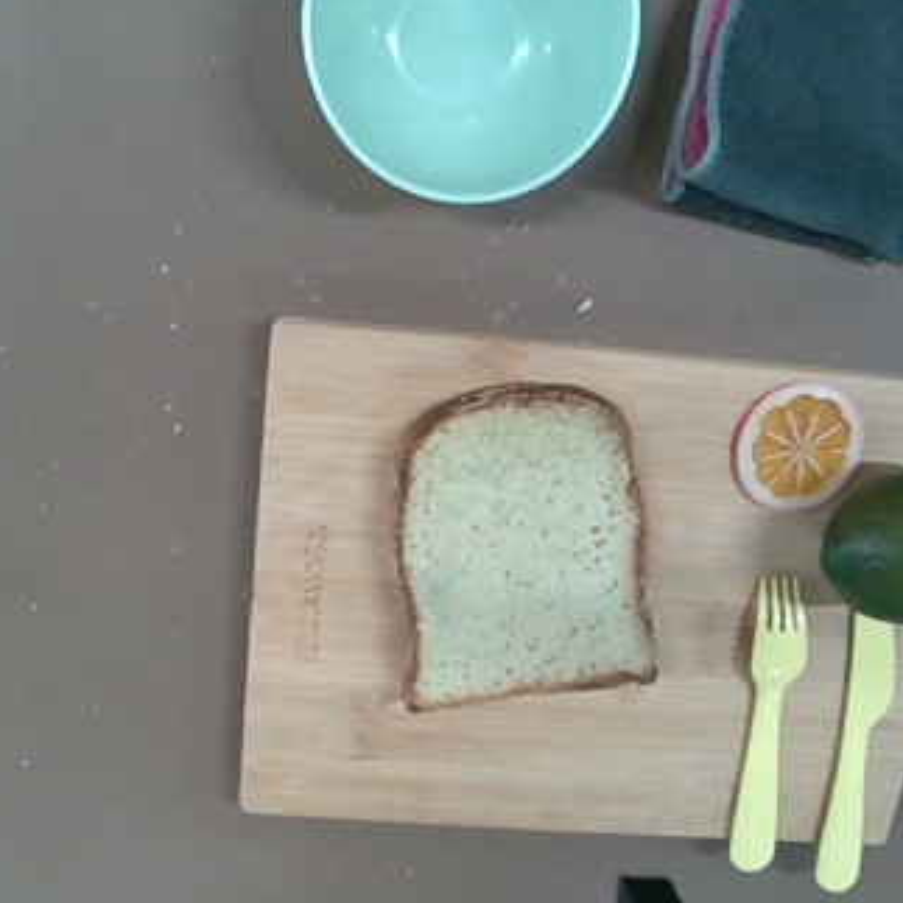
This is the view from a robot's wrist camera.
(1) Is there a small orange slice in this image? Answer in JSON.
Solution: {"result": true}
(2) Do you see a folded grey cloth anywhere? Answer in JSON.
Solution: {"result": true}
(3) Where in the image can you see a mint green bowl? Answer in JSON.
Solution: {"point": [473, 20]}
